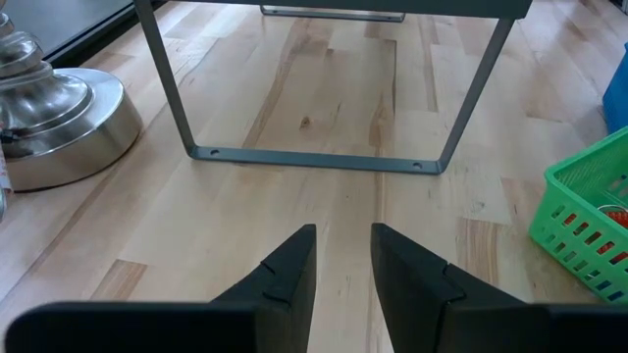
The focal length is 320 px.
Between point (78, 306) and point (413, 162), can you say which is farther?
point (413, 162)

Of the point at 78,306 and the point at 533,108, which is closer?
the point at 78,306

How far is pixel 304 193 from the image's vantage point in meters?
0.245

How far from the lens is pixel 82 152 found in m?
0.239

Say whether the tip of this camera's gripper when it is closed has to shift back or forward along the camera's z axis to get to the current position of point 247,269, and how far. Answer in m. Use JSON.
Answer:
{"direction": "forward", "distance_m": 0.094}

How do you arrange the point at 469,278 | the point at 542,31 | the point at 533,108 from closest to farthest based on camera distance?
the point at 469,278, the point at 533,108, the point at 542,31

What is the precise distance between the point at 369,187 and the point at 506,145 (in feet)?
0.467

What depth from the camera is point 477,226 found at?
22.8 centimetres

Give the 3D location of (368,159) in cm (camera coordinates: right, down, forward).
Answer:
(4.4, -1.7, 26.9)

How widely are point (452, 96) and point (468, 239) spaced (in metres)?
0.181

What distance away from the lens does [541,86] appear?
1.172 ft

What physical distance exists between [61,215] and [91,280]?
6.6 cm

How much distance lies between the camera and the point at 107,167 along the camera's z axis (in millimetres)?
260

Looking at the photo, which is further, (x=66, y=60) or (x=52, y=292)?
(x=66, y=60)

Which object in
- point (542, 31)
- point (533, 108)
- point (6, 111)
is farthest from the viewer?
point (542, 31)

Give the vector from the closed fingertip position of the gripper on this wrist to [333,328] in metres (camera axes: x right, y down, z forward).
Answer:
(-0.001, 0.066, 0.071)

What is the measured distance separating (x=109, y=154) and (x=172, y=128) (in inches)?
2.27

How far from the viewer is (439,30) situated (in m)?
0.447

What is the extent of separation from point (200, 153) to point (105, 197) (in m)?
0.078

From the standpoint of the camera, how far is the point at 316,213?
23.3cm

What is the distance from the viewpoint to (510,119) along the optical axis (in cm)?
31.5

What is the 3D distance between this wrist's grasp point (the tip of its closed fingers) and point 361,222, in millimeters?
122

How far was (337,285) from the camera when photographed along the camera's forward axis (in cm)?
19.7

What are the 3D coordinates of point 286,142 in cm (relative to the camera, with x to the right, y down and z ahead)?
(-2.8, -3.3, 28.4)

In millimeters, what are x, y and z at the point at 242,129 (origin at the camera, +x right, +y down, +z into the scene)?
(-69, -46, 295)

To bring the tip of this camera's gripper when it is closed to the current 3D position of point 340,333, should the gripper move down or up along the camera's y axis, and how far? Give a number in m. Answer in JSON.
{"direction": "down", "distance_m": 0.068}

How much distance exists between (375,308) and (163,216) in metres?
0.159
